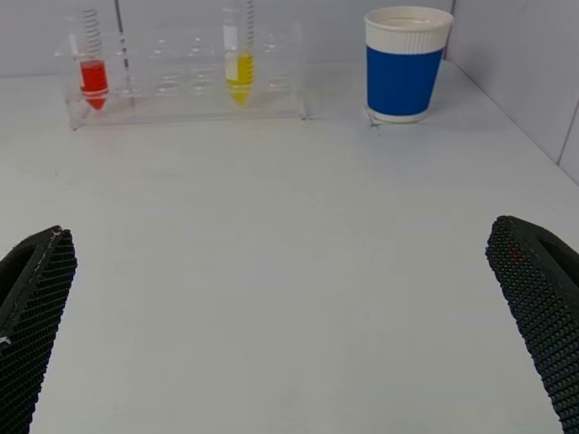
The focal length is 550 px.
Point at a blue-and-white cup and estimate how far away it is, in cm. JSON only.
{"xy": [424, 38], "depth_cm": 47.0}
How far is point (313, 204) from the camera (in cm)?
41.8
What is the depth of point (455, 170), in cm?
45.0
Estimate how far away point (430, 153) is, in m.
0.477
